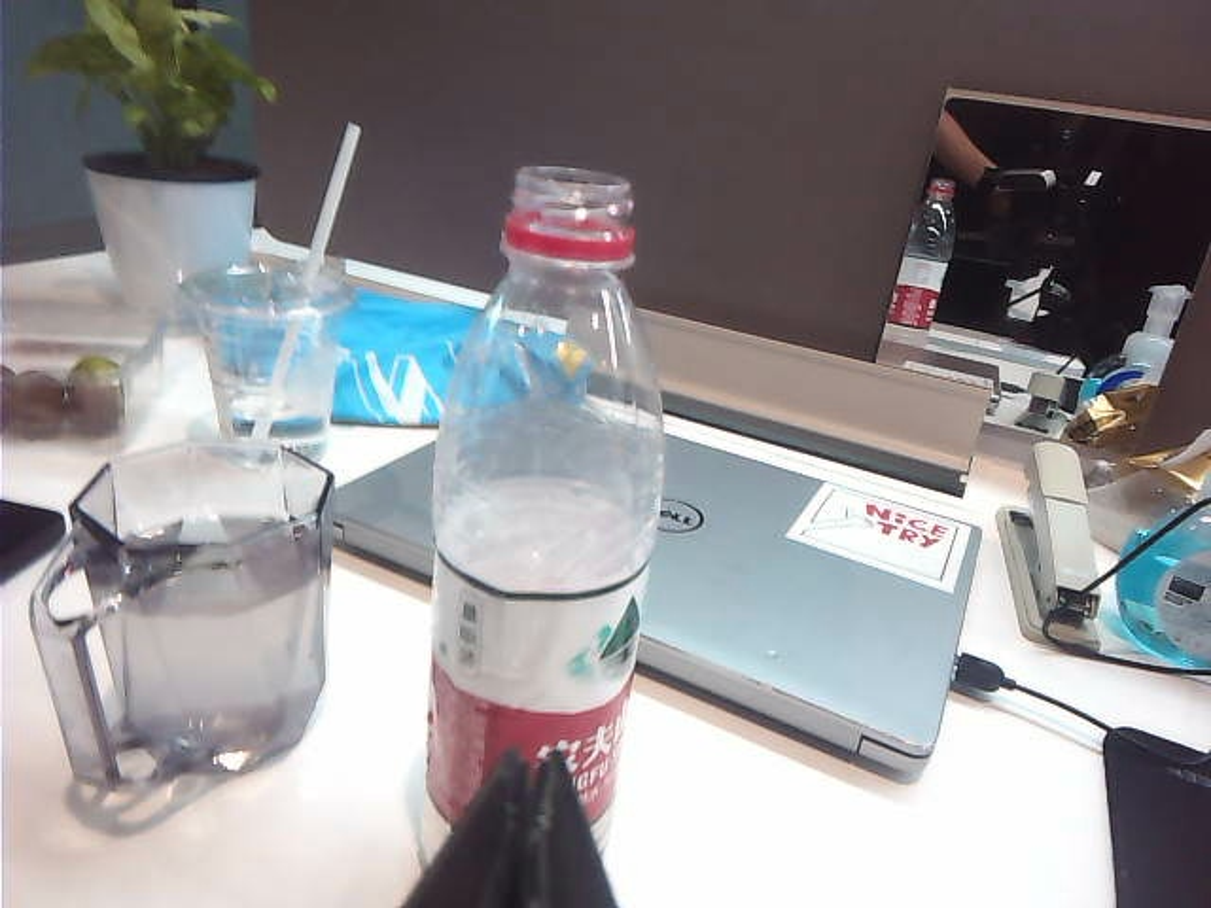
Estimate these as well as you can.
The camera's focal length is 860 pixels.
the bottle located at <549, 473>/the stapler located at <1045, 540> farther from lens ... the stapler
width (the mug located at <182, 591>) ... 8.9 cm
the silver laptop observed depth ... 42.0 cm
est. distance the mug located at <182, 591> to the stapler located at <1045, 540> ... 43.7 cm
